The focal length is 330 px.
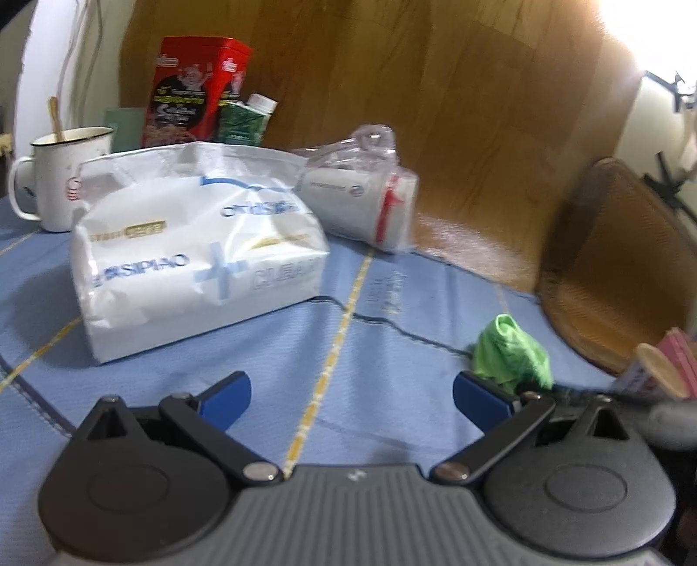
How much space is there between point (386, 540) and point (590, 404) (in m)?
0.079

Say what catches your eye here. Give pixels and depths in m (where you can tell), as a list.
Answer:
- red tin [196, 92]: 0.246 m
- green carton [244, 122]: 0.272 m
- white soft tissue pack [196, 248]: 0.154 m
- enamel mug [65, 174]

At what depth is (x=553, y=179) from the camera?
0.366 metres

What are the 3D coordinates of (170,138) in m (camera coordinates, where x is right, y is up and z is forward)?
(-0.196, 0.168, 0.269)

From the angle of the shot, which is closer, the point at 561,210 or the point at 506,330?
the point at 506,330

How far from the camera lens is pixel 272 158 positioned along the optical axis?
191 mm

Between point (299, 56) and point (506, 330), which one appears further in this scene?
point (299, 56)

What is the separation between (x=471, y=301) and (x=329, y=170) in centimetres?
19.8

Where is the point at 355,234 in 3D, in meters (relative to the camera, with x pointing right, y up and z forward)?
(-0.001, 0.066, 0.329)

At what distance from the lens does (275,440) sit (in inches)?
5.27

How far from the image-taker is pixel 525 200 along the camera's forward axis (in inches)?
15.31

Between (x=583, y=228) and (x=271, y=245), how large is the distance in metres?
0.418

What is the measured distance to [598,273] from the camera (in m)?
0.378

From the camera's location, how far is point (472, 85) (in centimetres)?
32.0

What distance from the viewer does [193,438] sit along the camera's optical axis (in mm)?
68

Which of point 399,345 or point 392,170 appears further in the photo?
point 392,170

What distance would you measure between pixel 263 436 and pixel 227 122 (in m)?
0.285

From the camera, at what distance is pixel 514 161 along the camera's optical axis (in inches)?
14.35
